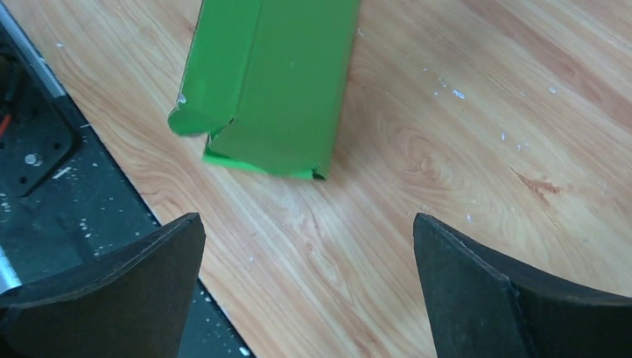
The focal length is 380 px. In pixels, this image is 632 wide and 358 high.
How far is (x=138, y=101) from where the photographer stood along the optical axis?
0.960 feet

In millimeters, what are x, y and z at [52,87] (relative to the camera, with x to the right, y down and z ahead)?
(-225, -78, 312)

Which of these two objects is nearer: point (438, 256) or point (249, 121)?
point (438, 256)

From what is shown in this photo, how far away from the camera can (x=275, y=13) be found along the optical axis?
16.3 cm

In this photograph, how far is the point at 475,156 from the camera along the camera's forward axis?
23.3cm

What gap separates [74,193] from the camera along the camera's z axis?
0.29 metres

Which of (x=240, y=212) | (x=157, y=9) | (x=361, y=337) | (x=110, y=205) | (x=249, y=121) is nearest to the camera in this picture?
(x=249, y=121)

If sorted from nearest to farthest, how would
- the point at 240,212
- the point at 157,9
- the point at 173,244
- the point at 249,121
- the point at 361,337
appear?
the point at 173,244 < the point at 249,121 < the point at 361,337 < the point at 240,212 < the point at 157,9

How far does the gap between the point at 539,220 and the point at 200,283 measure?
221 mm

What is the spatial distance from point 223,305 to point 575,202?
0.23m

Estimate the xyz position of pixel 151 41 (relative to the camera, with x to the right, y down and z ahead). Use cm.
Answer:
(-13.2, -11.1, 29.9)

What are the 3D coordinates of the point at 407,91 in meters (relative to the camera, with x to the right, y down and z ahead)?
(0.060, -0.057, 0.248)

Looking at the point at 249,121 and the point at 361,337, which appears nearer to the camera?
the point at 249,121

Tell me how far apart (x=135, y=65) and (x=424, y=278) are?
0.915 feet

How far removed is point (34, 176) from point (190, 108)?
0.810 ft

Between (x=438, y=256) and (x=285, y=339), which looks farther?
(x=285, y=339)

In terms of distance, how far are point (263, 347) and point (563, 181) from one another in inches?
8.28

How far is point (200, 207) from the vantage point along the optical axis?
0.27m

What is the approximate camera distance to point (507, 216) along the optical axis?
224 mm

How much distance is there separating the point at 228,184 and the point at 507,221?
0.18 m

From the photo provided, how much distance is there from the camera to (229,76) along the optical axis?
0.464 feet

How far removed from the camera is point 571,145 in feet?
0.73

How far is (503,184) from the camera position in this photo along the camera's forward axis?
0.744ft
